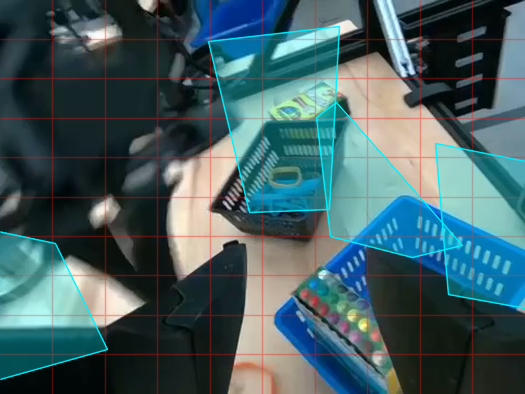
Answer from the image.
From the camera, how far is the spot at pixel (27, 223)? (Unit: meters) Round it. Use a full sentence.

The spot at pixel (27, 223) has a depth from the camera of 0.15 meters.

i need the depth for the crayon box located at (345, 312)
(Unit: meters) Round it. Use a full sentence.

From where the picture was taken, the crayon box located at (345, 312) is about 0.20 meters away.

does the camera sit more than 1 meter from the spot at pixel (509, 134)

yes

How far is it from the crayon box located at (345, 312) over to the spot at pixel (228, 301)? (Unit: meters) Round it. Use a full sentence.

The estimated distance from the spot at pixel (228, 301) to the crayon box located at (345, 312) is 0.13 meters.

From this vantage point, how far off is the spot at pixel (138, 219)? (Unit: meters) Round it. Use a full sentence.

Looking through the camera, the spot at pixel (138, 219) is about 0.18 meters away.

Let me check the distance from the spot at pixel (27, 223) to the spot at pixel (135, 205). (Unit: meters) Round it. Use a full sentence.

In the real scene, the spot at pixel (27, 223) and the spot at pixel (135, 205) are separated by 0.04 meters, point to point.

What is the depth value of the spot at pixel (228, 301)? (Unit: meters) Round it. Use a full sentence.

By my estimate, the spot at pixel (228, 301) is 0.08 meters from the camera.

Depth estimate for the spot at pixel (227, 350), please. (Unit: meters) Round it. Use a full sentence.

Measured from the camera, the spot at pixel (227, 350) is 0.08 meters away.

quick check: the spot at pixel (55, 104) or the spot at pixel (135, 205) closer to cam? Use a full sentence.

The spot at pixel (55, 104) and the spot at pixel (135, 205) differ in depth, and the closer of them is the spot at pixel (55, 104).

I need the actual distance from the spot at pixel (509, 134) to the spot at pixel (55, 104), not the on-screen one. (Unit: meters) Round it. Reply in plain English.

Straight-line distance, the spot at pixel (509, 134) to the spot at pixel (55, 104): 1.73 meters.

